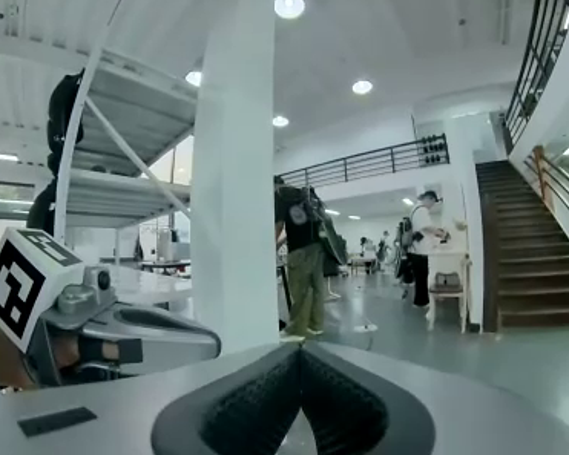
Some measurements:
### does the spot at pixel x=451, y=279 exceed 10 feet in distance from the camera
no

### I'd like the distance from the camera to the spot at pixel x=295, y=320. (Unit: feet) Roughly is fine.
approx. 7 feet

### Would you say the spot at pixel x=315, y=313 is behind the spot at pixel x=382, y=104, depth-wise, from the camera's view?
no

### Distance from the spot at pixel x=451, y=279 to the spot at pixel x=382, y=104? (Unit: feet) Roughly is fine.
approx. 20 feet

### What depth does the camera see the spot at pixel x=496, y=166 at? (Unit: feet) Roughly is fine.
approx. 13 feet

